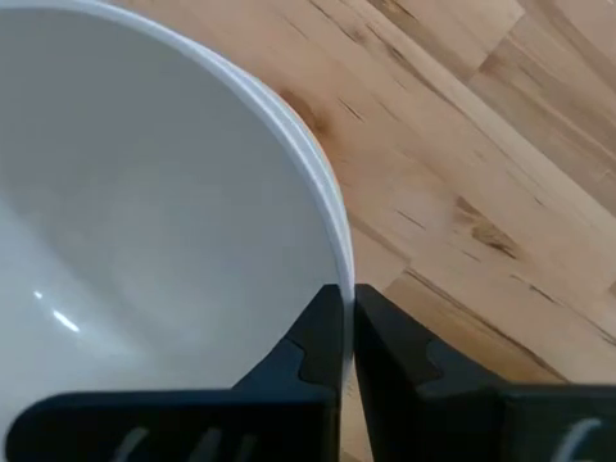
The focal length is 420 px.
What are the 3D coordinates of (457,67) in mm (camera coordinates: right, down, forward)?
(77, -84, 213)

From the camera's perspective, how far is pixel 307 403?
0.117 ft

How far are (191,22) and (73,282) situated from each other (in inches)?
5.56

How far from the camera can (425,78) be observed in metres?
0.215

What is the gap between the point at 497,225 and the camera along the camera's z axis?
0.766 feet

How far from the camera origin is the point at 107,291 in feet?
0.498

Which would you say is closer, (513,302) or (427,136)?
(427,136)

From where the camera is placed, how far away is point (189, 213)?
5.47 inches

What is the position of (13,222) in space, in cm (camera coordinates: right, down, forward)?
(-10.0, -0.3, 14.1)

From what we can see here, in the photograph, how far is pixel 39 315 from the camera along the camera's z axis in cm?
14.8

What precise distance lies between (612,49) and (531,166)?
2.65 inches

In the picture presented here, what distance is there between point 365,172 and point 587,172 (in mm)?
121

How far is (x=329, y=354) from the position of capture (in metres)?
0.069

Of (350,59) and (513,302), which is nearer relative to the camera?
(350,59)

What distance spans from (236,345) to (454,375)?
0.097 m

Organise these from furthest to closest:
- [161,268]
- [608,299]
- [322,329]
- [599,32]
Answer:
[608,299], [599,32], [161,268], [322,329]

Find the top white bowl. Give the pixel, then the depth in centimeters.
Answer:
(86, 231), 14.5 centimeters

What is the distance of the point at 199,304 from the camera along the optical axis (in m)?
0.149
